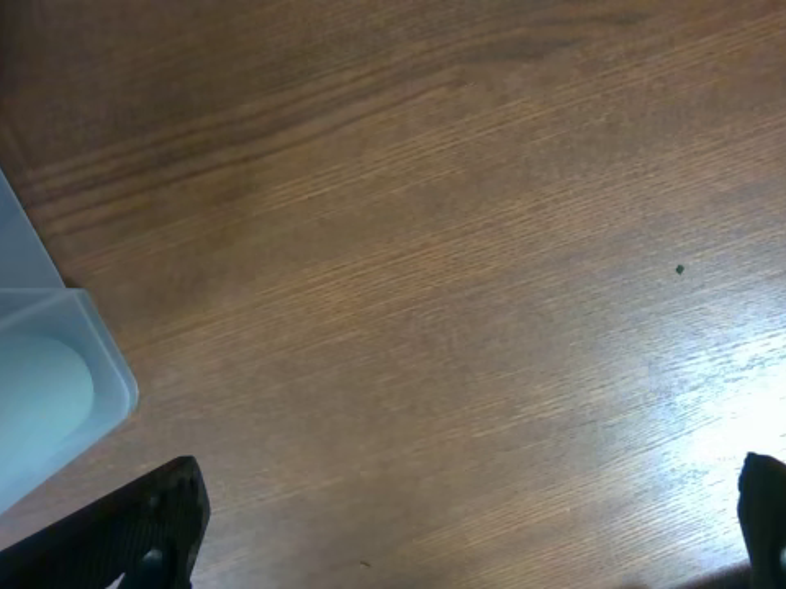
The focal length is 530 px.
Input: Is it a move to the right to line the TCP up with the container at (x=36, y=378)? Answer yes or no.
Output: No
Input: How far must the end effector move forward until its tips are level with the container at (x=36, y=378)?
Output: 0.153 m
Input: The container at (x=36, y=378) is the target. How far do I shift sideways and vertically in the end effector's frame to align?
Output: Left 0.217 m, then down 0.080 m
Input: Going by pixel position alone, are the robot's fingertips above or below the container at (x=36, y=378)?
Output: Below
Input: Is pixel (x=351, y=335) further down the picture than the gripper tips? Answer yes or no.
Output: No
